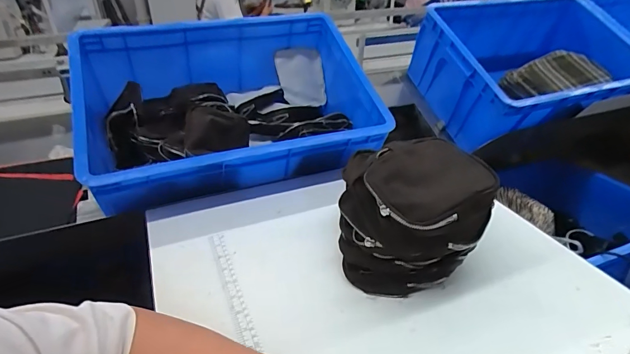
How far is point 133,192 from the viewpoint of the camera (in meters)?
0.599

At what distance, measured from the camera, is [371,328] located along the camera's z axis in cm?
43.2

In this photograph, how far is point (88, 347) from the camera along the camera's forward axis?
0.298 metres

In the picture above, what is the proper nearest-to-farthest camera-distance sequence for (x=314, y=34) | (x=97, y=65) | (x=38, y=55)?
(x=97, y=65) → (x=314, y=34) → (x=38, y=55)

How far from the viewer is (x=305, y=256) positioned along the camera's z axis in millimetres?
520

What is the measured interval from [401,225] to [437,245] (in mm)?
52

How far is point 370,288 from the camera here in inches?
18.43

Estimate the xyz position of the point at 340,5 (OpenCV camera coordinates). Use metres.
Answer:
(0.126, -0.832, 1.899)

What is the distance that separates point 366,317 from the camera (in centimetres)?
44.2

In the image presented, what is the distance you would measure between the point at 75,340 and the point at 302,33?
74.2 centimetres

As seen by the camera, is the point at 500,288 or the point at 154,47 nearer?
the point at 500,288

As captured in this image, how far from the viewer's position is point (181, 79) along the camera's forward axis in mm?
847

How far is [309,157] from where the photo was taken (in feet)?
2.218

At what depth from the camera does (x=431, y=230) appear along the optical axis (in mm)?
422

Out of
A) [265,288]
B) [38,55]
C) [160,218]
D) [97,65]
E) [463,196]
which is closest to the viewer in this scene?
[463,196]

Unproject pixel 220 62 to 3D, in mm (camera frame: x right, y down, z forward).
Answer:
(-204, -247, 844)

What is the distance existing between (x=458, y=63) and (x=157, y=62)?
663 mm

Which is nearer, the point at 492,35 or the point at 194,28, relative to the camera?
the point at 194,28

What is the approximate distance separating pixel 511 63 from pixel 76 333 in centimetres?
127.5

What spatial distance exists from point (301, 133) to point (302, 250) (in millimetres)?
238

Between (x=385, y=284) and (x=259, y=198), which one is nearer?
(x=385, y=284)

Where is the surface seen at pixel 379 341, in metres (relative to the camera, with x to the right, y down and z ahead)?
(0.070, 0.178, 0.423)

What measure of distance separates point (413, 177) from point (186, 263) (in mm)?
316
